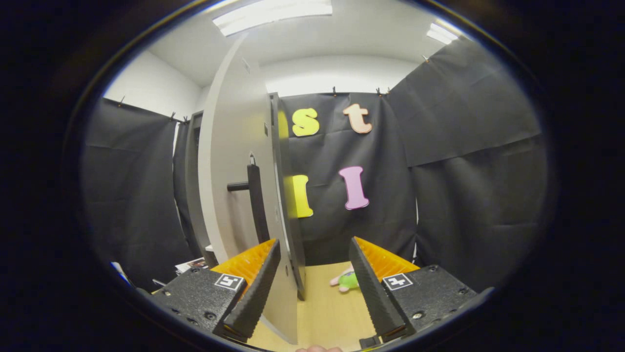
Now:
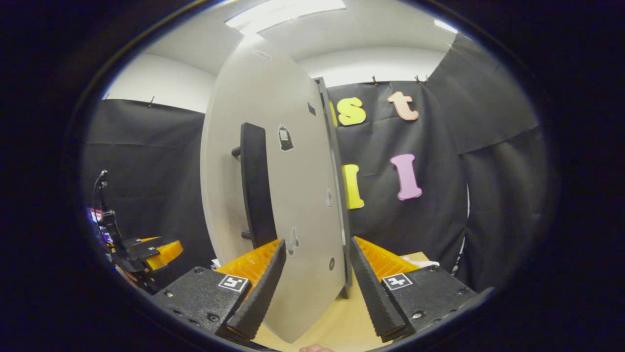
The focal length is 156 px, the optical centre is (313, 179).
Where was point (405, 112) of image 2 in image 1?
[358, 125]
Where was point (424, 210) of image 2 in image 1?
[372, 219]
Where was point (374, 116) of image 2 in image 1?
[327, 128]
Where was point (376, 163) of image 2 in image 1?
[325, 174]
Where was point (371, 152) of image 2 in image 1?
[321, 163]
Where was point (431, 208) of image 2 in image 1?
[379, 217]
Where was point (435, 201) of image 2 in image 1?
[382, 210]
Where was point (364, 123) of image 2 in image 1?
[317, 135]
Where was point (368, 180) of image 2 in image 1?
[317, 190]
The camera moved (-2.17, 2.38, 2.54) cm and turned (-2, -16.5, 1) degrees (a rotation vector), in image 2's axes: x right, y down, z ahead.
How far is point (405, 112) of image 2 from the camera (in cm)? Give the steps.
Same point in image 1: (358, 125)
Lens distortion: too large to triangulate
Depth by eye ≈ 55.3 cm
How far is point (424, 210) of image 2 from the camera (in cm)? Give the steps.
Same point in image 1: (372, 219)
Lens distortion: too large to triangulate
Depth by eye ≈ 51.4 cm
